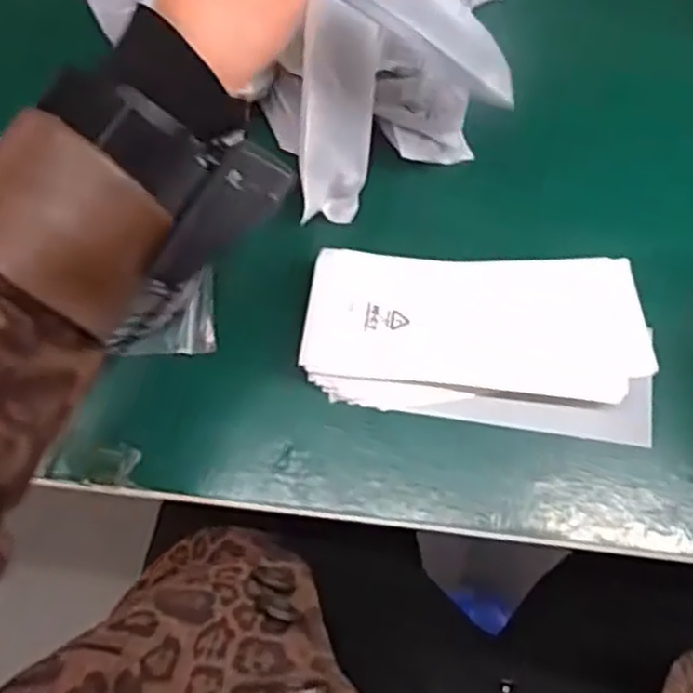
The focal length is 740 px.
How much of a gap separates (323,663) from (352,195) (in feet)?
0.832

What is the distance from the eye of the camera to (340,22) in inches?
16.22

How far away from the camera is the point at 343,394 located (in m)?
0.429

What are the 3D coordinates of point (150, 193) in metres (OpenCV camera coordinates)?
(-0.077, -0.063, 0.299)

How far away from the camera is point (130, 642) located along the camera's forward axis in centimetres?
28.5

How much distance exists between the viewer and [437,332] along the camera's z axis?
42.2 centimetres

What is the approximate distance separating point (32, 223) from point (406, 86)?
250 millimetres

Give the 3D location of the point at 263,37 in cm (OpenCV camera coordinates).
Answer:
(-3.5, -13.0, 29.7)

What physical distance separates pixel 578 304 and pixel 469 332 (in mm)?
66

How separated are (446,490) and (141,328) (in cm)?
19.4

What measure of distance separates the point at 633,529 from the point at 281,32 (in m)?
0.309

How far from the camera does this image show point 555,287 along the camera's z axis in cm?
42.5

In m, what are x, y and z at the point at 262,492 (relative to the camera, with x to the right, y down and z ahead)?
(-0.043, 0.074, 0.430)

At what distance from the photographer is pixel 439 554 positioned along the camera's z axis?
3.327 feet

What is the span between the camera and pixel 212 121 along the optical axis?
307 millimetres

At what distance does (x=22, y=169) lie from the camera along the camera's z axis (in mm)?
286

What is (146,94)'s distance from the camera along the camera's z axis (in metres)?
0.280
